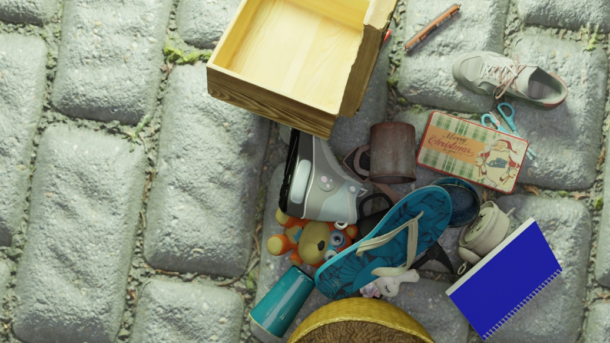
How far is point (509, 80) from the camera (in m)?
1.01
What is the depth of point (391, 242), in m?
0.94
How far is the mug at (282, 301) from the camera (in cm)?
102.2
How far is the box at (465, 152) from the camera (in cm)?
106.2
